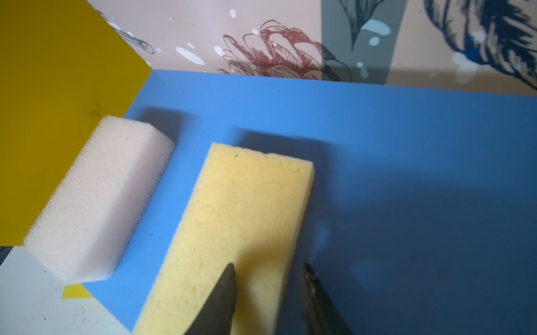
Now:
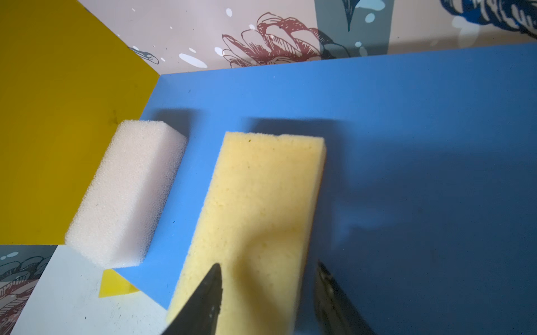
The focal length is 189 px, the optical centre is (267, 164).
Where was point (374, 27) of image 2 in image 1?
[378, 51]
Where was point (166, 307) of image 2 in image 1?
[130, 330]
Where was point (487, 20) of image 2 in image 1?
[485, 61]
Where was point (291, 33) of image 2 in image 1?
[294, 44]
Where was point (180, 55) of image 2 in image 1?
[178, 49]
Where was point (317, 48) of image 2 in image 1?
[319, 63]
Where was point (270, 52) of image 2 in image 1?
[271, 59]
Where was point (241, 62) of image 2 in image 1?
[240, 65]
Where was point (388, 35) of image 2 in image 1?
[390, 60]
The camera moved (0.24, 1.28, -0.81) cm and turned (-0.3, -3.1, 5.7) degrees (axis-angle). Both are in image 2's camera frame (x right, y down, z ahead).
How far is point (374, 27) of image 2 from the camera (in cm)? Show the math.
Same point in image 1: (378, 51)
Lens distortion: small, but non-square pixels can throw off triangulation
Depth ≈ 22.8 cm
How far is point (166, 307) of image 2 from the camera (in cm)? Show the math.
Same point in image 1: (130, 330)
Lens distortion: small, but non-square pixels can throw off triangulation
Depth ≈ 13.4 cm
